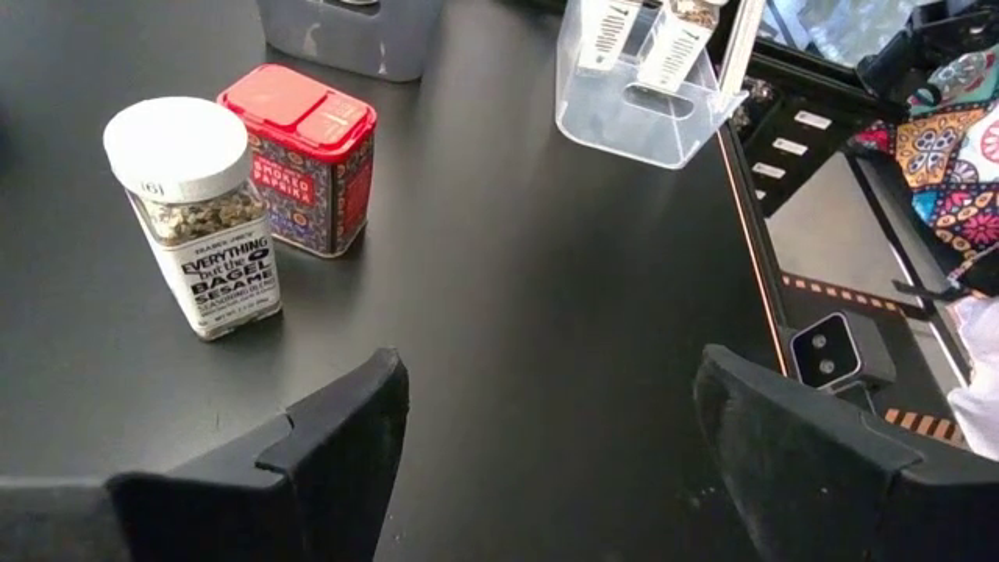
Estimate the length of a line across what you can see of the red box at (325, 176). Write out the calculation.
Real size ≈ 9.7 cm
Endpoints: (280, 66), (352, 241)
Size in pixels = sqrt((352 - 280)^2 + (241 - 66)^2) = 189 px
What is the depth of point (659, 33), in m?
0.454
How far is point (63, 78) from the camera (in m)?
0.320
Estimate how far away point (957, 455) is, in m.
0.062
